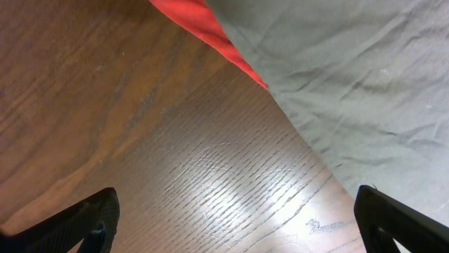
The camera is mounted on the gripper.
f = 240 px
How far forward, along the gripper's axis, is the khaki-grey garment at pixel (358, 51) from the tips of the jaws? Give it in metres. The khaki-grey garment at pixel (358, 51): 0.127 m.
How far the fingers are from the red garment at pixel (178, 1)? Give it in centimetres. Distance is 15.8 cm.
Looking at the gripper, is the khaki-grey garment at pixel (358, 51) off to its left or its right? Going by the photo, right.
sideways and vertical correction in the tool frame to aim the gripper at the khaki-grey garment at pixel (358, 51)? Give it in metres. Move 0.099 m to the right and 0.040 m up.
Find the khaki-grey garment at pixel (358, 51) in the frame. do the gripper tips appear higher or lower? The gripper tips are lower in the frame.
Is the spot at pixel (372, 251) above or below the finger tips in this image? In the image, the spot at pixel (372, 251) is below the finger tips.
